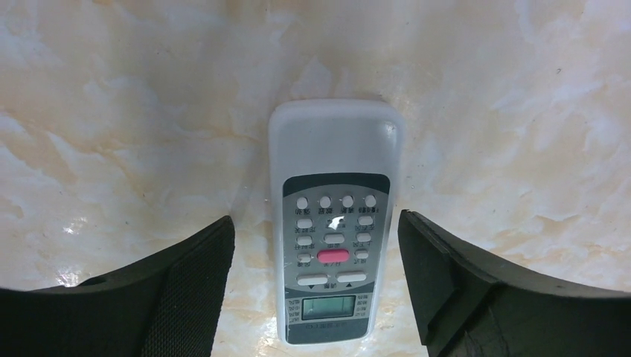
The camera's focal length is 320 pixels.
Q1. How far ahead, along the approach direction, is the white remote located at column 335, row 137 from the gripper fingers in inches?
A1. 0.4 in

